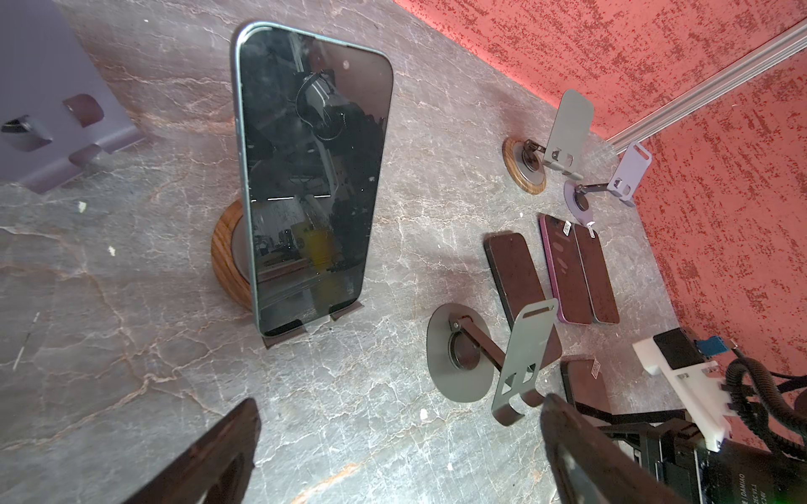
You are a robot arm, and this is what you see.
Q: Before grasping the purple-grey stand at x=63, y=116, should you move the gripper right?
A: No
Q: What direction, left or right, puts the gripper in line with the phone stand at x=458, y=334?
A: Right
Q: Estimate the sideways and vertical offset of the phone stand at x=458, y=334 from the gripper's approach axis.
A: Right: 5.7 centimetres / down: 9.9 centimetres
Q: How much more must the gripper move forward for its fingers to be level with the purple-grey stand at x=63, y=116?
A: 10.3 centimetres
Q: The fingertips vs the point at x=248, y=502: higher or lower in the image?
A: Higher
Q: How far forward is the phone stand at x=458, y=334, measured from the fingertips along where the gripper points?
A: 14.4 centimetres
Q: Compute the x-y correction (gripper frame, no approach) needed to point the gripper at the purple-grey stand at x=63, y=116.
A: Left: 17.5 centimetres / up: 8.0 centimetres
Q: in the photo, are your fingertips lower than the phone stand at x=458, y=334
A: Yes
